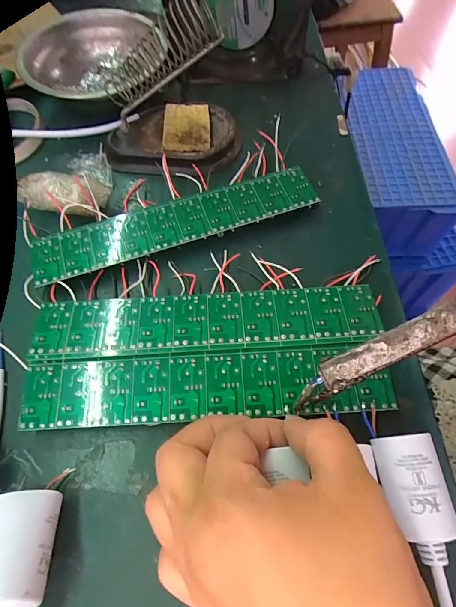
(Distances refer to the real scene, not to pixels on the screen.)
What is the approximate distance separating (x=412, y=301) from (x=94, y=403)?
39.84 inches

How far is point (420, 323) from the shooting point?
15.2 cm

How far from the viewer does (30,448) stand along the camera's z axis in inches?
7.41

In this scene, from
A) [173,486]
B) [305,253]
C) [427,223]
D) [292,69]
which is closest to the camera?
[173,486]

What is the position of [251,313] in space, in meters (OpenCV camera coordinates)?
(0.014, 0.006, 0.203)

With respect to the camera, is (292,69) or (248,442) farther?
(292,69)

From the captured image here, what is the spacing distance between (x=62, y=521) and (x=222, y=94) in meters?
0.362

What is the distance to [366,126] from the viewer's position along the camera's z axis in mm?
787

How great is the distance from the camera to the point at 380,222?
2.328 feet

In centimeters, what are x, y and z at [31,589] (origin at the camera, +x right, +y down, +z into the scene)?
(-7.9, 11.5, 13.8)

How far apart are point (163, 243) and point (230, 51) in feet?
0.683

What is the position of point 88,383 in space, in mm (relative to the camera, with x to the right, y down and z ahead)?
(-78, 45, 190)

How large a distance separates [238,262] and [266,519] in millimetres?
161

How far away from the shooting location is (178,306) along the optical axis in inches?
8.12

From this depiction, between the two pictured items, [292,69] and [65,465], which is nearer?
[65,465]

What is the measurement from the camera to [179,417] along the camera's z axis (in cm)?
18.2

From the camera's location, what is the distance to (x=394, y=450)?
0.522 ft

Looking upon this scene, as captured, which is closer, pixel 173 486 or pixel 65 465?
pixel 173 486

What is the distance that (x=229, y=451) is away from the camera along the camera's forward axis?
136 millimetres

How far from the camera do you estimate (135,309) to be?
0.674ft

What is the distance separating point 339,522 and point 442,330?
90mm

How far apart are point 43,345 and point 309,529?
162 mm

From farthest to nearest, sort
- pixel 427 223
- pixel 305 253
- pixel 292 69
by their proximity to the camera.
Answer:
pixel 427 223
pixel 292 69
pixel 305 253
